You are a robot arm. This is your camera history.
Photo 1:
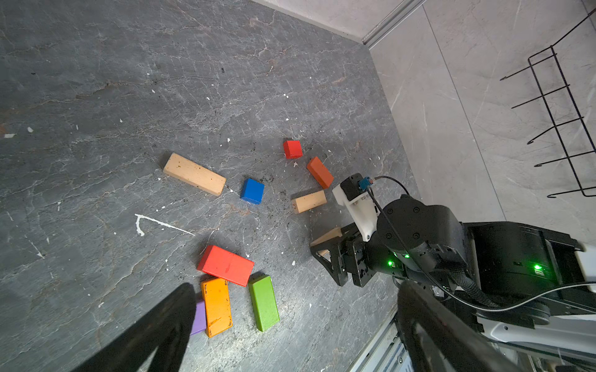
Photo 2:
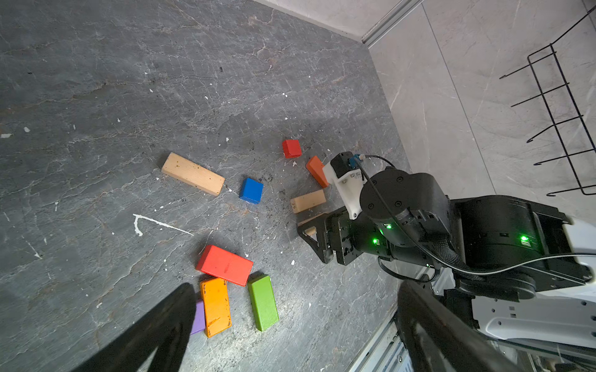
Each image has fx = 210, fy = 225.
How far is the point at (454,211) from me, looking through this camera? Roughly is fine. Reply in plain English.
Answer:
220 millimetres from the camera.
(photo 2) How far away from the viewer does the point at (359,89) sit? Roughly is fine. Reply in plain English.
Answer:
Somewhere near 640 millimetres.
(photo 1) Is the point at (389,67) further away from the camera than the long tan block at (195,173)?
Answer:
yep
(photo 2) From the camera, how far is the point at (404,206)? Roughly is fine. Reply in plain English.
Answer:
About 187 millimetres from the camera.
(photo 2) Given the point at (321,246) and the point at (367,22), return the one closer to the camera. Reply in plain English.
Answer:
Going with the point at (321,246).
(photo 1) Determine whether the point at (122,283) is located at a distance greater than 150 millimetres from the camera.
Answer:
yep
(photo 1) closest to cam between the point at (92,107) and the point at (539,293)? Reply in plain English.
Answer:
the point at (539,293)
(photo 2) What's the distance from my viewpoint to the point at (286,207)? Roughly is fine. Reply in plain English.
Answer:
It's 371 millimetres away.
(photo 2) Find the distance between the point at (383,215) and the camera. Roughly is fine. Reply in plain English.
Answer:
Close to 196 millimetres.
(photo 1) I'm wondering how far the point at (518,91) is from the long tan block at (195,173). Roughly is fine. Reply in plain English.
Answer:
My estimate is 799 millimetres.
